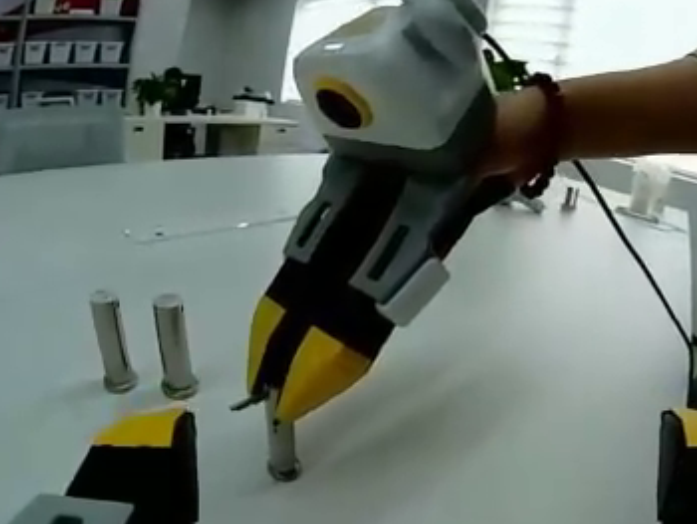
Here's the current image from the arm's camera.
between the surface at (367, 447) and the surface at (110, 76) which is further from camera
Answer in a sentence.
Between the surface at (110, 76) and the surface at (367, 447), the one that lies farther from the camera is the surface at (110, 76).
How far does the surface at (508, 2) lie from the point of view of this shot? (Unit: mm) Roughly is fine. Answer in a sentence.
Along the camera's viewing axis, the surface at (508, 2) is 2300 millimetres out.
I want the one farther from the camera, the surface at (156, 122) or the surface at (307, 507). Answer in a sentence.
Measured from the camera, the farther of the surface at (156, 122) and the surface at (307, 507) is the surface at (156, 122).
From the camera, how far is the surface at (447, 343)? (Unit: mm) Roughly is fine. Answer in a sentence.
In this image, the depth of the surface at (447, 343) is roughly 348 millimetres.
